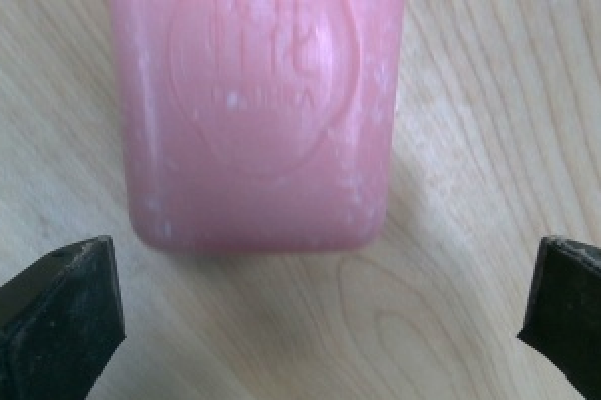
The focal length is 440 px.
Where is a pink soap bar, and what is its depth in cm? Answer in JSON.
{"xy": [260, 77], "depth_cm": 7.4}
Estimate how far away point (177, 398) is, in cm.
12.8
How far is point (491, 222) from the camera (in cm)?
12.1
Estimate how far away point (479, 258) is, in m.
0.124
